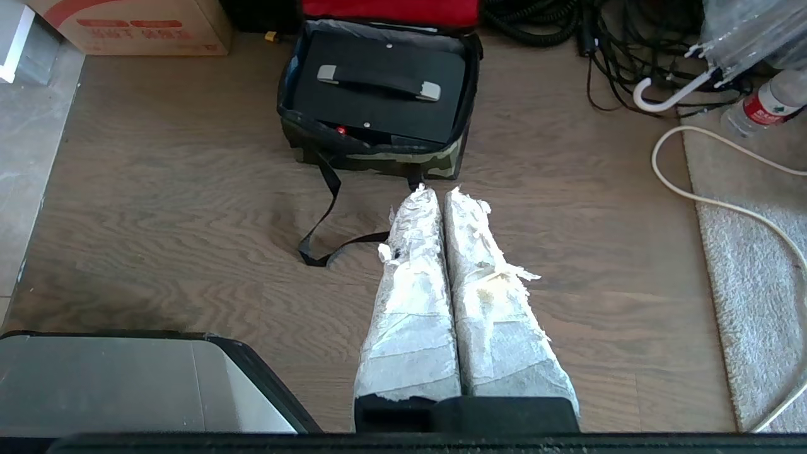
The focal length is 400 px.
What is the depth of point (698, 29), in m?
0.805
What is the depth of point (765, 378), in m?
0.649
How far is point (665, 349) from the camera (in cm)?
66.1
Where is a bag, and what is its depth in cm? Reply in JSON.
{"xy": [371, 109], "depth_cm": 62.9}
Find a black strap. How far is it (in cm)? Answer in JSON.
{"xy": [320, 262], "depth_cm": 70.1}
